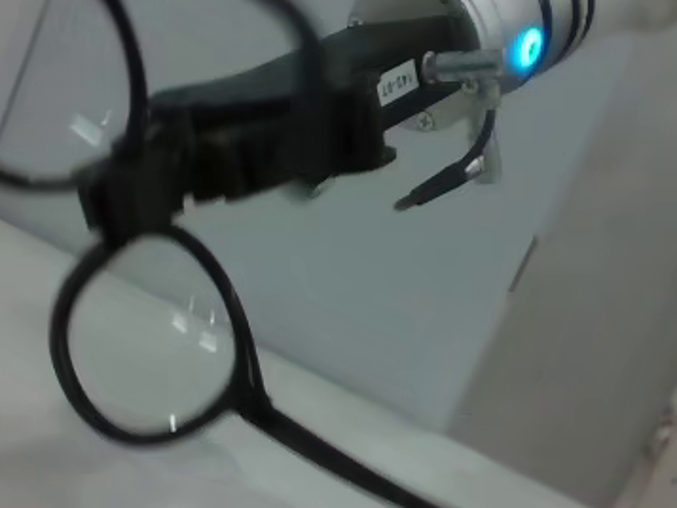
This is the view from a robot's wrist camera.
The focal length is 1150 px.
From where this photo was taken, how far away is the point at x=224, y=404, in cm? Roughly 67.4 centimeters.
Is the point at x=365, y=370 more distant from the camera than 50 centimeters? yes
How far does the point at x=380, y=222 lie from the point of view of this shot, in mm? The point at x=380, y=222 sits about 797 millimeters away.
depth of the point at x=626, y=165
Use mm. Estimated at 1658 millimeters.
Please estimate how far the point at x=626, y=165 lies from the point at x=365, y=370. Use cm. Roughly 94.8 centimeters in a straight line.
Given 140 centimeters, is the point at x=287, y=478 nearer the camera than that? yes
